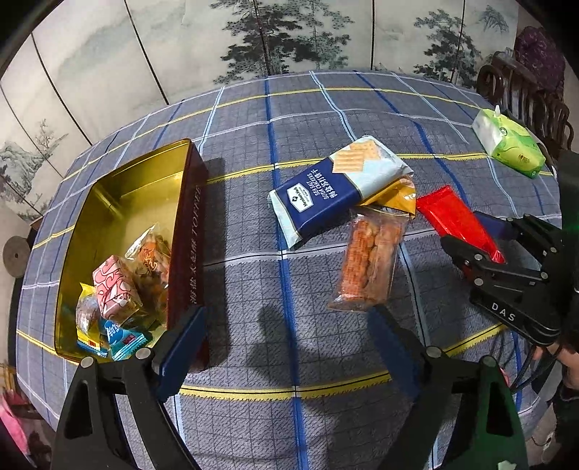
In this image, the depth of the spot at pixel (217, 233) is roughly 20.5 cm.
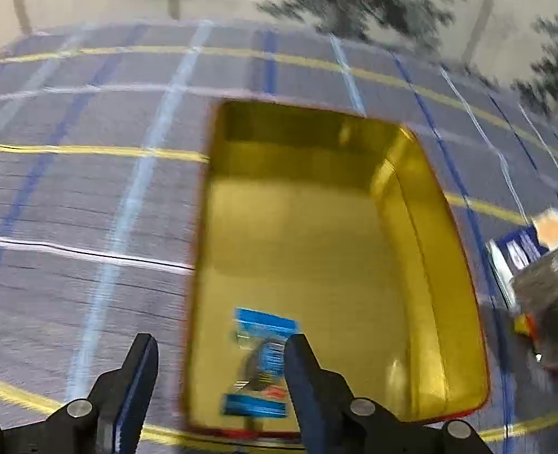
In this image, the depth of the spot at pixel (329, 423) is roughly 7.3 cm.
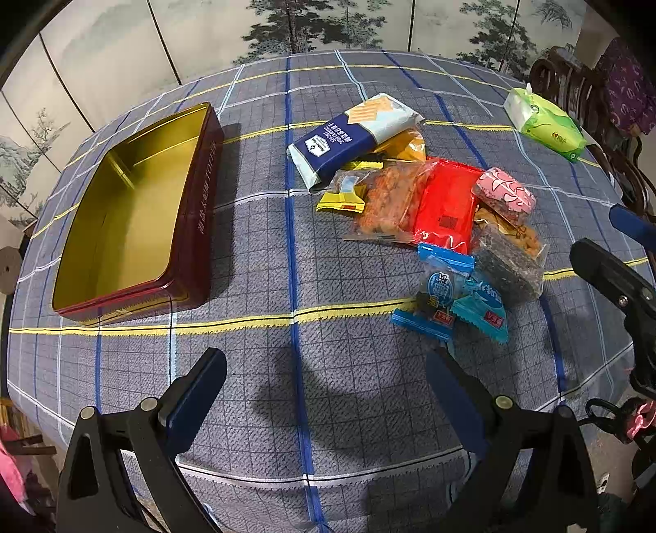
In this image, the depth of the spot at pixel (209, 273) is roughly 18.3 cm.
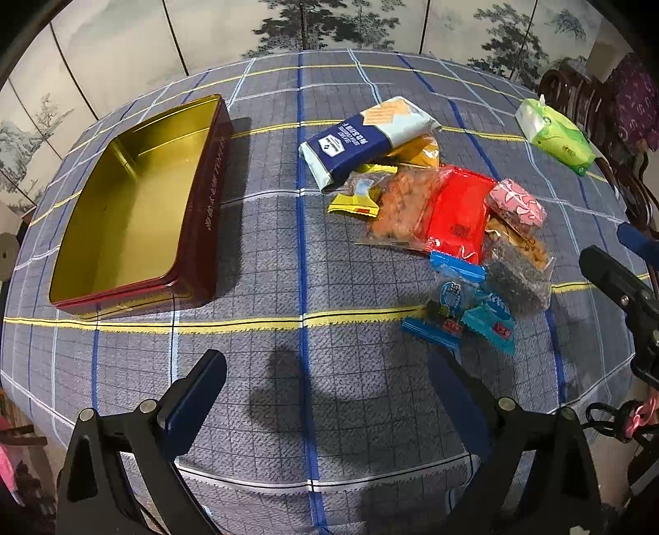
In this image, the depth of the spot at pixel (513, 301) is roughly 14.9 cm.
